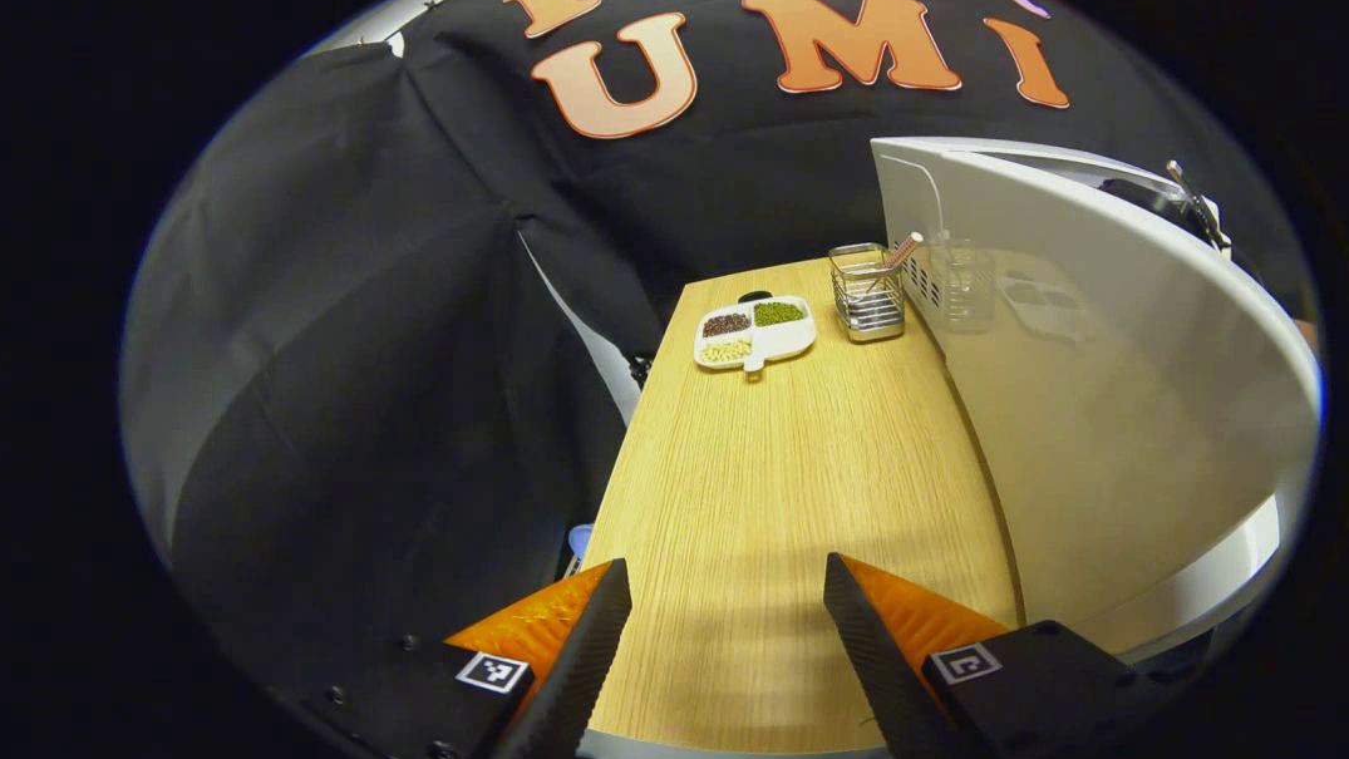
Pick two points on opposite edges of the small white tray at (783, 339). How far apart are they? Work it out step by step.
Real size ≈ 17.2 cm
Edge pixels: (694, 349), (815, 323)
Size in the image = √((815 - 694)² + (349 - 323)²) = 124 px
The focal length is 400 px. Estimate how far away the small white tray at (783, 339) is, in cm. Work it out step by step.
Depth = focal length × real size / size in the image = 400 × 17.2 / 124 = 55.5 cm
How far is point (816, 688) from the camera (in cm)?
19.2
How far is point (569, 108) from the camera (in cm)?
56.6
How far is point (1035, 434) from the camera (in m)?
0.198
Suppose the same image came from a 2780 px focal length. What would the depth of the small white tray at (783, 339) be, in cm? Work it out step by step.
Depth = focal length × real size / size in the image = 2780 × 17.2 / 124 = 385.6 cm
